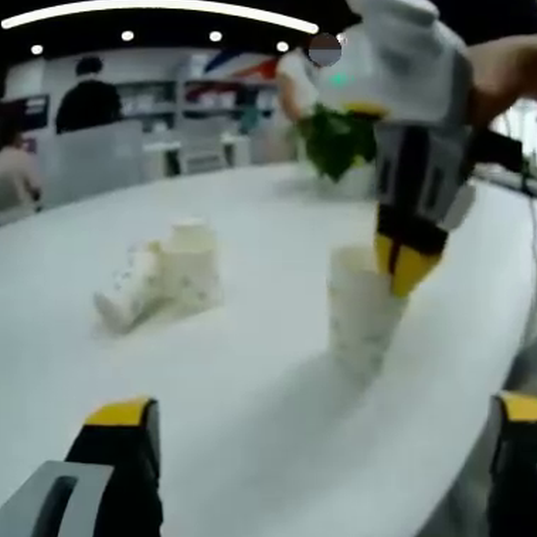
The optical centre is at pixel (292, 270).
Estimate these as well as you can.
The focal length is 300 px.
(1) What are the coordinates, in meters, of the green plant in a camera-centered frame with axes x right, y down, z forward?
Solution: (0.062, -0.345, 0.718)
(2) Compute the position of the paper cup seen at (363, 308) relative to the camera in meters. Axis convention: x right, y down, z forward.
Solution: (0.038, 0.027, 0.229)
